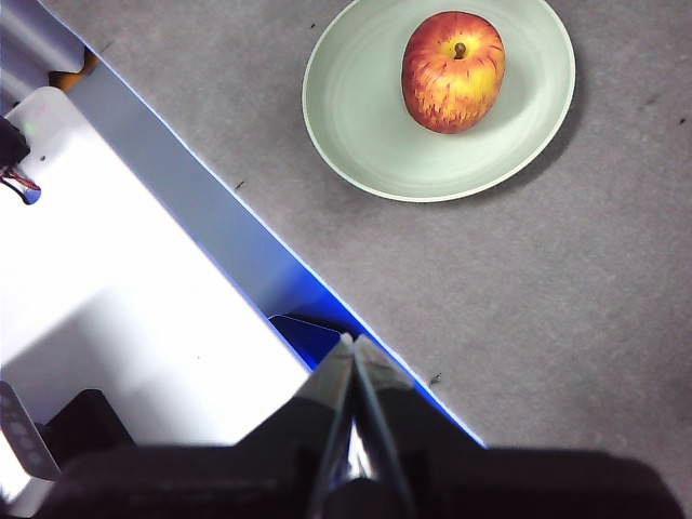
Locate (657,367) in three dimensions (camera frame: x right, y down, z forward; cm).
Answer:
(18.6, 6.7, 30.1)

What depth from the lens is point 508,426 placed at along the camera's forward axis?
309mm

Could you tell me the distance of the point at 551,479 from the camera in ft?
0.178

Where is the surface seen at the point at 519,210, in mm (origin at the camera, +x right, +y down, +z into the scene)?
(117, -34, 347)

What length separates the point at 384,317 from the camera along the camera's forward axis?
34.5 cm

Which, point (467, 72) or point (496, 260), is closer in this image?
point (467, 72)

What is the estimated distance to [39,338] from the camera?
1.305ft

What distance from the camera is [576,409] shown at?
11.95 inches

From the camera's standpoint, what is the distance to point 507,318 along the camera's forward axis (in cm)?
32.8

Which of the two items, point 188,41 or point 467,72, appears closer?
point 467,72

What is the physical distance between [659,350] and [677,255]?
64mm

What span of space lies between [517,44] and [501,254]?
169mm

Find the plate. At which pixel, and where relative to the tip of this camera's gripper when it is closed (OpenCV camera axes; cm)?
[357, 120], offset (0.2, -13.7, 26.1)

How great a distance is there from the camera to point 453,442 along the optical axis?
80 millimetres

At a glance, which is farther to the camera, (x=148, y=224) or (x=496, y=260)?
(x=148, y=224)

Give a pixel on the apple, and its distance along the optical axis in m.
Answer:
(453,70), 0.310 m

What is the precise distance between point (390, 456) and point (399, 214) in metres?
0.295

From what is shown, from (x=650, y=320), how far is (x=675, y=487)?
0.097m

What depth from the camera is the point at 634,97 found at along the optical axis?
13.88 inches
